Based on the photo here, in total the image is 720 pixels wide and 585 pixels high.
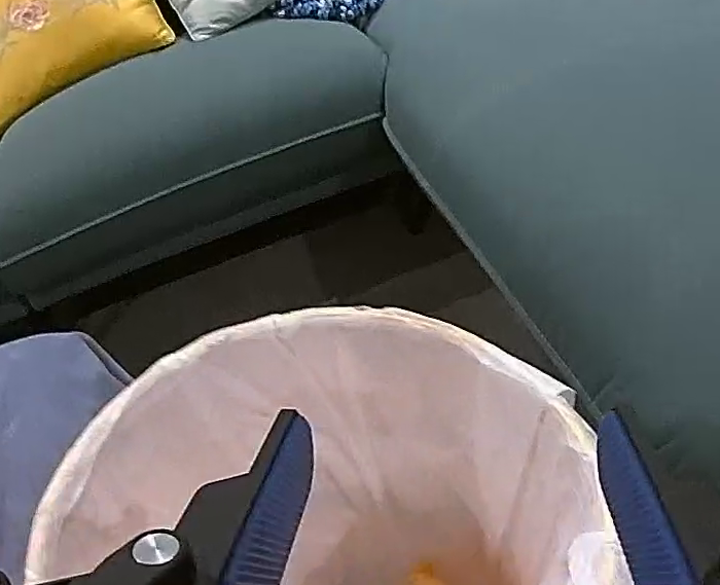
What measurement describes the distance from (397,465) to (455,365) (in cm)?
10.0

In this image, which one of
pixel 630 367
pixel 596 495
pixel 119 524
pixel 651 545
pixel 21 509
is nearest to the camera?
pixel 651 545

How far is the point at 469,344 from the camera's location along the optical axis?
0.284m

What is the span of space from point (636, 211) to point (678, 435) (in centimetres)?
21.0

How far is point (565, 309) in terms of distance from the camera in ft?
1.725

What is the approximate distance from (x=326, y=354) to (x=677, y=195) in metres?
0.381

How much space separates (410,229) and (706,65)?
2.077 ft

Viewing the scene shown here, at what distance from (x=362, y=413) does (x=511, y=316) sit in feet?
2.255

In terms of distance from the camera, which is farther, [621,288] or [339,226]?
[339,226]

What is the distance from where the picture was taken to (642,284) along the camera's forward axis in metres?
0.474

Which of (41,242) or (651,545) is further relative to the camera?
(41,242)

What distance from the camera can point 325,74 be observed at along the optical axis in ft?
2.970

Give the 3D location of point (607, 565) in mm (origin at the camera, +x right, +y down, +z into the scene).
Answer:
(80, 94, 189)

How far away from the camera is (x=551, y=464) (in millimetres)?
258

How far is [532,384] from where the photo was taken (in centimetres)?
26.0

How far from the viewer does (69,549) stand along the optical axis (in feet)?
0.800

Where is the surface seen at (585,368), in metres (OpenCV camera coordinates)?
(0.185, 0.064, 0.501)

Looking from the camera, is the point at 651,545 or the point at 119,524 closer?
the point at 651,545

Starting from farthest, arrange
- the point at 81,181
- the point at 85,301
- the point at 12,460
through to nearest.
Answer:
the point at 85,301
the point at 81,181
the point at 12,460

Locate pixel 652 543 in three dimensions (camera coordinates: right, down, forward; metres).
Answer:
(0.042, 0.038, 0.082)

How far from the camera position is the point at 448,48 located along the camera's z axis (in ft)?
2.739

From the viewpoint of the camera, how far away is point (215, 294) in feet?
3.794

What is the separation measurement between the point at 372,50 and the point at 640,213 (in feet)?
1.831
